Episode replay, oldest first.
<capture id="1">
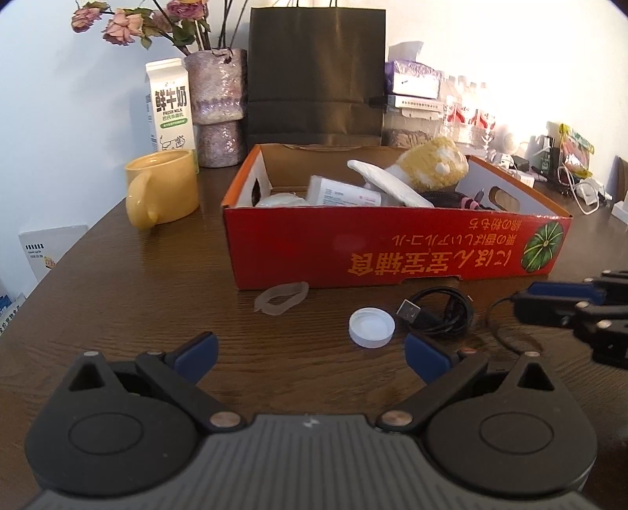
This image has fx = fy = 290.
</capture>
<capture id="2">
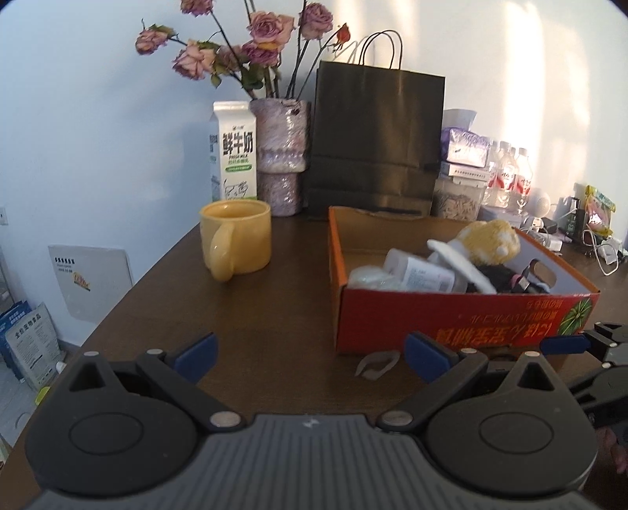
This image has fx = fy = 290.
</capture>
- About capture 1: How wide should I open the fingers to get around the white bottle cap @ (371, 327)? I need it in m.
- 0.030 m wide.
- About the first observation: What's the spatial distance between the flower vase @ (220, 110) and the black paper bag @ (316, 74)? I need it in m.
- Approximately 0.188 m.
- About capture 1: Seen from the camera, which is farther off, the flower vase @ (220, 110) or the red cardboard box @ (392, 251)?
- I'd go with the flower vase.
